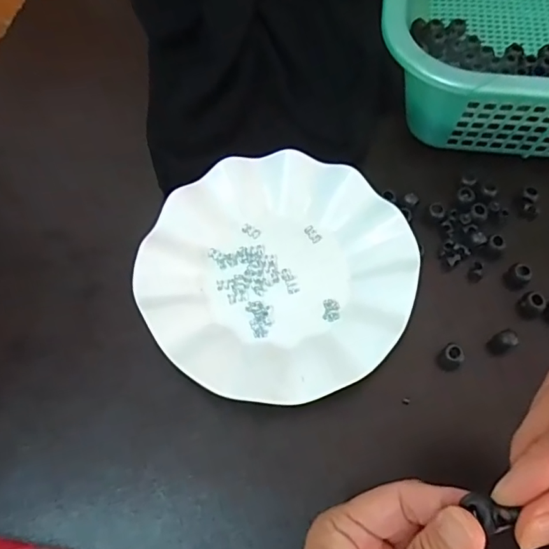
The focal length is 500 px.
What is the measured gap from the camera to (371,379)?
33.1 cm

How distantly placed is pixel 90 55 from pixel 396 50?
0.31 metres

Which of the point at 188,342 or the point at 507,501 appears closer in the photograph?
the point at 507,501

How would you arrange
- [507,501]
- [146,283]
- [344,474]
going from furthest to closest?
[146,283], [344,474], [507,501]

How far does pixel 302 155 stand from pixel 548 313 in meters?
0.21

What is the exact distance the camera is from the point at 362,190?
14.69 inches

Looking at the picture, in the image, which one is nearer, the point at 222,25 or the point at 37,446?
the point at 37,446

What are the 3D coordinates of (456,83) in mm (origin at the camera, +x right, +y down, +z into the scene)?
(111, -117, 308)

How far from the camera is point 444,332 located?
1.145ft

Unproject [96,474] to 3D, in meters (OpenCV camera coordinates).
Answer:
(-0.110, 0.124, 0.312)

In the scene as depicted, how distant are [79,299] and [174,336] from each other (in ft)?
0.28

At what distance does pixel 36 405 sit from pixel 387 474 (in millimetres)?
231

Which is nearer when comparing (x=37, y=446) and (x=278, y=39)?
(x=37, y=446)

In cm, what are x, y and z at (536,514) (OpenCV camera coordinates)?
(9.7, 8.9, 18.6)

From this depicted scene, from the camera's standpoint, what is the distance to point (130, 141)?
422 millimetres

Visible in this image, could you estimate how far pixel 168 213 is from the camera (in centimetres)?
37.0

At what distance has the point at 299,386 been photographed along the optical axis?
0.32 m

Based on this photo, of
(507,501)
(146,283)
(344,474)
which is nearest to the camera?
(507,501)

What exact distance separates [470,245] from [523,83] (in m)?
0.11

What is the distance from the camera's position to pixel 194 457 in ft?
1.04

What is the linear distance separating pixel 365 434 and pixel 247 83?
26.1 centimetres

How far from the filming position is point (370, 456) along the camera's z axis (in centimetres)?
31.6

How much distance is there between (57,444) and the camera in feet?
1.05
